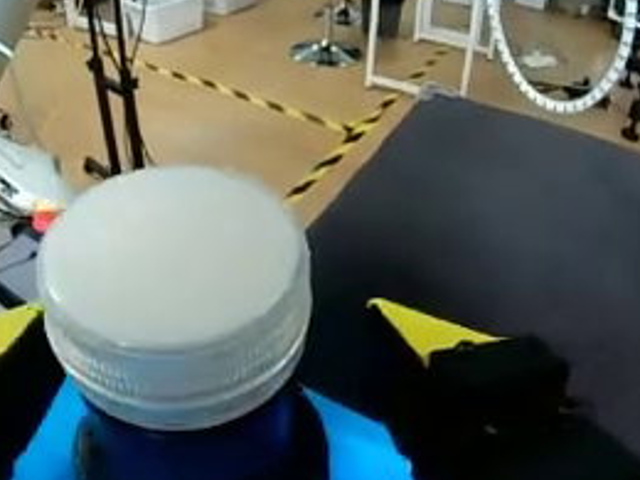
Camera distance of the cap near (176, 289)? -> About 0.066 meters.
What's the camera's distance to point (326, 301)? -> The camera is 0.327 meters from point (326, 301).
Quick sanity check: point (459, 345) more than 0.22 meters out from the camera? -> No.
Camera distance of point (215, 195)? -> Its depth is about 0.077 meters.
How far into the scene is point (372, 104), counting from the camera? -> Its depth is about 2.048 meters.
